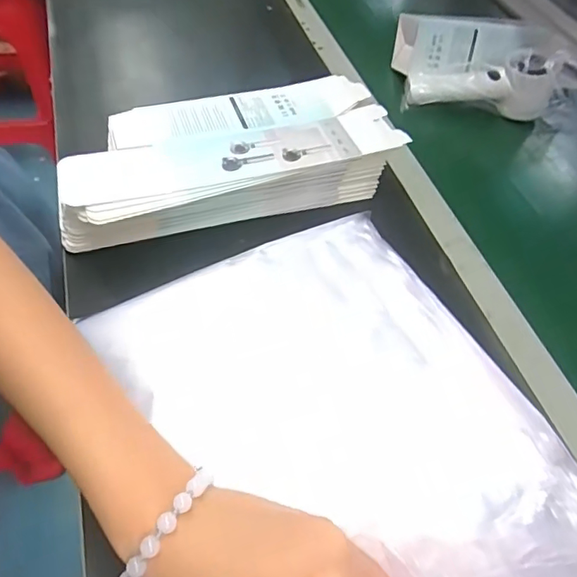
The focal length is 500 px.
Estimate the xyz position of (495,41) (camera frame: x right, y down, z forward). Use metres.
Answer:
(0.222, -0.264, 0.538)

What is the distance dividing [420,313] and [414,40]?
343 millimetres

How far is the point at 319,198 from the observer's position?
17.15 inches

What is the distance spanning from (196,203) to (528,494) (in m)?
0.30

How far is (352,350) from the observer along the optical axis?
13.14 inches

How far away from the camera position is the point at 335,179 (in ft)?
1.41

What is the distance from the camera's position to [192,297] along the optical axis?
0.35 m

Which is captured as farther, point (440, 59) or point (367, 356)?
point (440, 59)

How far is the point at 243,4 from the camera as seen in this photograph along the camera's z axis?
2.171 feet

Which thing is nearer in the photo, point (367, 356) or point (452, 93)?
point (367, 356)

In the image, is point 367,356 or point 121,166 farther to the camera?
point 121,166

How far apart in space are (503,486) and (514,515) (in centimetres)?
1.5

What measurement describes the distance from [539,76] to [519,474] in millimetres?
401

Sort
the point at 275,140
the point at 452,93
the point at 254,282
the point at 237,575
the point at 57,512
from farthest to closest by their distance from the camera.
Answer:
the point at 57,512 → the point at 452,93 → the point at 275,140 → the point at 254,282 → the point at 237,575

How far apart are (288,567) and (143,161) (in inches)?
11.71

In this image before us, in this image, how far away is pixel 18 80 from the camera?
142.0 centimetres

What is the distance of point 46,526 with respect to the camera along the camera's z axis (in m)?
0.88

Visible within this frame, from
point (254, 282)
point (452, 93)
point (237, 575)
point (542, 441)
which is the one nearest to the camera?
point (237, 575)

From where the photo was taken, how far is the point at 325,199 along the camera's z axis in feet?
1.44

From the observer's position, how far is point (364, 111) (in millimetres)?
445

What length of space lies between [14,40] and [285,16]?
2.694 feet

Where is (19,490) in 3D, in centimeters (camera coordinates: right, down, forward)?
(-47.4, 35.5, 88.6)

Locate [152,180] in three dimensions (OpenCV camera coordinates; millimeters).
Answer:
(-101, -80, 373)
